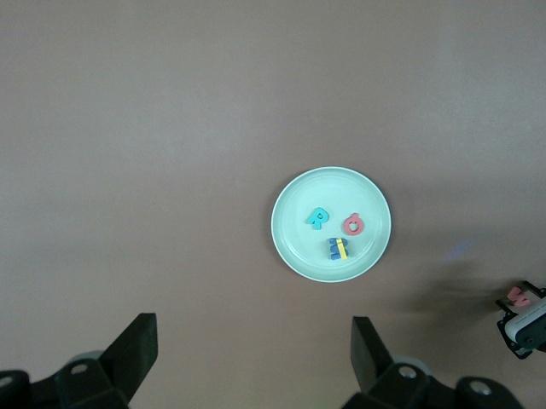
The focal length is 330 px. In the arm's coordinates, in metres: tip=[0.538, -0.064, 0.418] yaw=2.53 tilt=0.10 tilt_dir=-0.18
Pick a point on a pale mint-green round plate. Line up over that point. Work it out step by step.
Pale mint-green round plate: at (290, 247)
Going straight down, the gripper lands at: (291, 212)
Offset right in the image: about -0.003 m
Offset up in the image: about -0.062 m
Image right, in the arm's axes = (cos(yaw), sin(yaw)) = (cos(2.53), sin(2.53)) = (-0.819, 0.574)
Image up, in the arm's axes = (-sin(yaw), cos(yaw)) = (-0.574, -0.819)
Move = offset right * image right + offset up * image up = -0.003 * (-0.819, 0.574) + (-0.062) * (-0.574, -0.819) = (0.038, 0.049) m
New position = tip + move = (0.538, -0.064) + (0.038, 0.049) = (0.576, -0.015) m
Distance to move = sqrt(0.038^2 + 0.049^2) = 0.062 m
Lined up already (within 0.02 m)? 0.062 >= 0.02, so no
